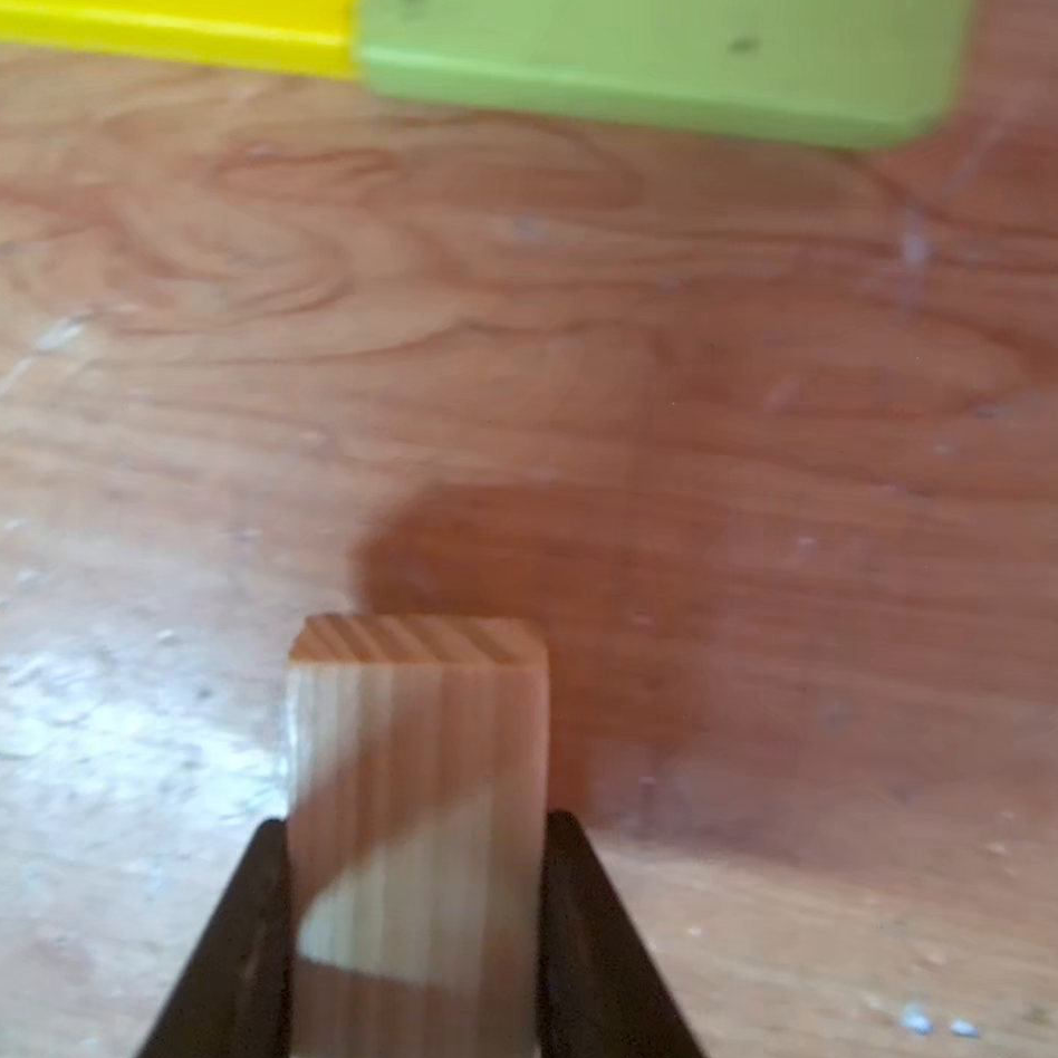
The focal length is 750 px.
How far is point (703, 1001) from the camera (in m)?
0.11
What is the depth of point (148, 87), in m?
0.10
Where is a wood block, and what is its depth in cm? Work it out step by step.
Pixel: (415, 700)
Edges: (292, 865), (539, 867)
Apparent size = sqrt((539 - 292)^2 + (867 - 865)^2) = 247 px
True size: about 2.6 cm
Depth = focal length * true size / apparent size = 750 * 2.6 / 247 = 7.9 cm
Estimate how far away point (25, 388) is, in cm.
10.3
